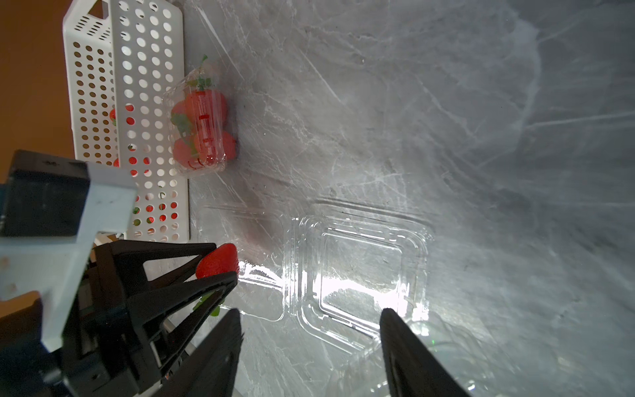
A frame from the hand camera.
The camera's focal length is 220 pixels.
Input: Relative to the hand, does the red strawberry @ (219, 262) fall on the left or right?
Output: I'm going with left.
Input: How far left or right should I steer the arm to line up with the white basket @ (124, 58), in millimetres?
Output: 219mm left, approximately.
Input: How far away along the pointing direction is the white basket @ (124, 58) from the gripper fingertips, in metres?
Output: Around 0.230m forward.
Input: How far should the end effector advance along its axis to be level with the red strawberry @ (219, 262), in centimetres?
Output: Around 9.6cm forward.
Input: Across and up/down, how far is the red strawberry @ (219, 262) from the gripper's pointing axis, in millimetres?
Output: The gripper should go 87mm left and 58mm down.
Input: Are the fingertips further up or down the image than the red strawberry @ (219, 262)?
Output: In the image, the fingertips appear further down.
